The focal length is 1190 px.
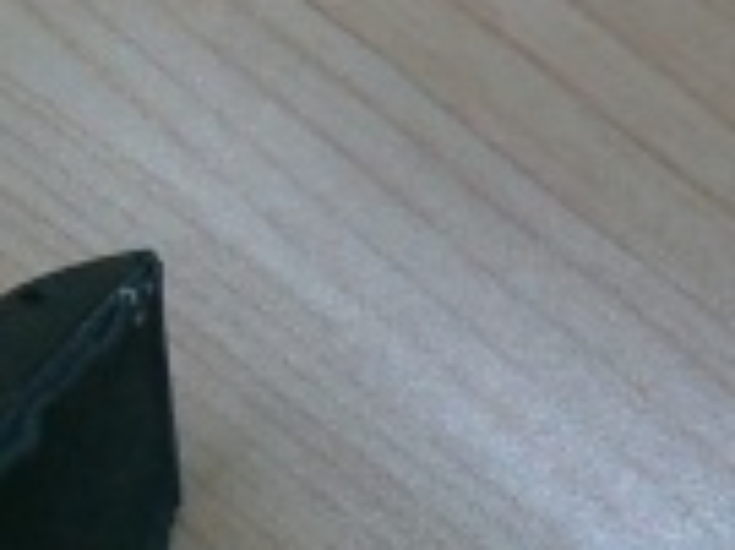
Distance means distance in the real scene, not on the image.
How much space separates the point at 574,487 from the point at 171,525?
0.034 metres

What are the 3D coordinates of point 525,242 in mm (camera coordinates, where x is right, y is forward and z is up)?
(16, 114, 3)

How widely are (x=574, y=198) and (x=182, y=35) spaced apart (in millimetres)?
47

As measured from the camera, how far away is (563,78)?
12.2 centimetres

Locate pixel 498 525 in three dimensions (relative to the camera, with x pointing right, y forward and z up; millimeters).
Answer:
(12, 102, -22)

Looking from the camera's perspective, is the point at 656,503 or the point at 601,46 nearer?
the point at 656,503

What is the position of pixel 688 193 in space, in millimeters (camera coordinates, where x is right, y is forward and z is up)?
(32, 114, 8)

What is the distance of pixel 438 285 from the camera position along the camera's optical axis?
113 millimetres

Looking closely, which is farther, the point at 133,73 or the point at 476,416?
the point at 133,73

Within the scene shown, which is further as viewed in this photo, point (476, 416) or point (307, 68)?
point (307, 68)

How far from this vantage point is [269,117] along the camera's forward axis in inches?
4.90

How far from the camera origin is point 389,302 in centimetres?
11.3

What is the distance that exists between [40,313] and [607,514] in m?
0.049

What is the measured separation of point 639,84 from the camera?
0.120m

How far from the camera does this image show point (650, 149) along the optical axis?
4.58 inches

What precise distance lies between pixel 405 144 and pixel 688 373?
3.7 cm

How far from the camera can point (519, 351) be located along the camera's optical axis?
109 mm

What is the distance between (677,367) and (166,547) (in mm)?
47

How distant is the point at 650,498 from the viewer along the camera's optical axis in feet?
0.330

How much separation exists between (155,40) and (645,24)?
5.3 centimetres

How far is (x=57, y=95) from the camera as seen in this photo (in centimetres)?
12.9
